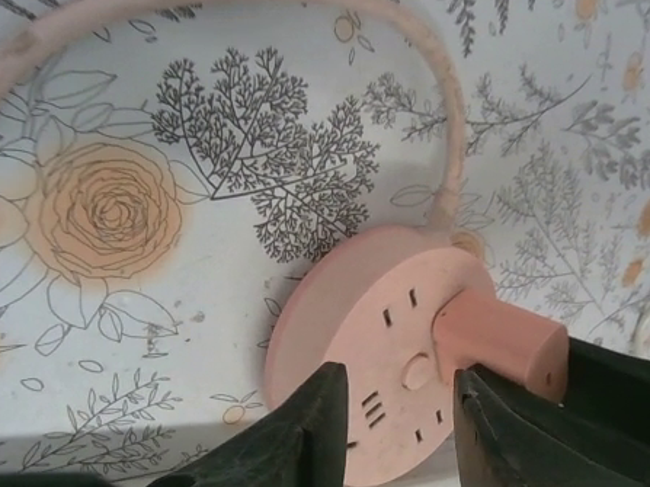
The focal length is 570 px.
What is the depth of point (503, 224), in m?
0.270
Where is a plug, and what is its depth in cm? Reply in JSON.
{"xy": [505, 336], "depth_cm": 19.7}
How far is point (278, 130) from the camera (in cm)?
17.9
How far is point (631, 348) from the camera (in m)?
0.428
